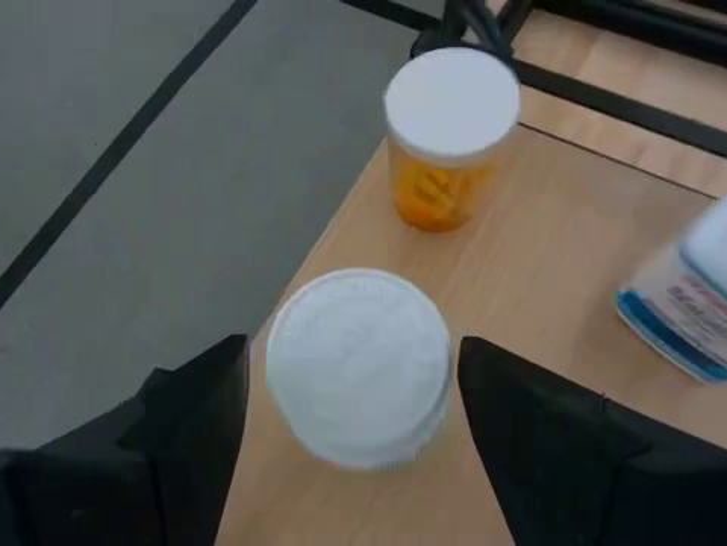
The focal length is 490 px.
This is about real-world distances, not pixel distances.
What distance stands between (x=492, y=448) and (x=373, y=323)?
0.119 feet

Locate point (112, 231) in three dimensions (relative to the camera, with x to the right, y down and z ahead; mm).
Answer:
(-723, -120, 1352)

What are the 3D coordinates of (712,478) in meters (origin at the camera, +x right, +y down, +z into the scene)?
(0.034, 0.020, 0.051)

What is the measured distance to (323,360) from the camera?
10.9 cm

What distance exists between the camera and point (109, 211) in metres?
1.37

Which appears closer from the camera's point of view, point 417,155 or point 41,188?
point 417,155

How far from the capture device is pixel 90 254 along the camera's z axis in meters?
1.33

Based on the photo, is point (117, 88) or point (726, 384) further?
point (117, 88)

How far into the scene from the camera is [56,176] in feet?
4.67

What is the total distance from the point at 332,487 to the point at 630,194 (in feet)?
0.58

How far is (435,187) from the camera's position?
0.19 m

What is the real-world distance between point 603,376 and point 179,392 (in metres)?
0.17

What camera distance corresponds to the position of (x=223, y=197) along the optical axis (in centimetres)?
137.4

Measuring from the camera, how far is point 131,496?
1.94 inches

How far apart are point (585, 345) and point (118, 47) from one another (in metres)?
1.85

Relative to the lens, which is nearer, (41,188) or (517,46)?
(517,46)

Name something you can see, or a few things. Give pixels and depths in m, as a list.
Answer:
- white-capped bottle (358, 364): 0.109 m

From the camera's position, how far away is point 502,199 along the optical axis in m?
0.23
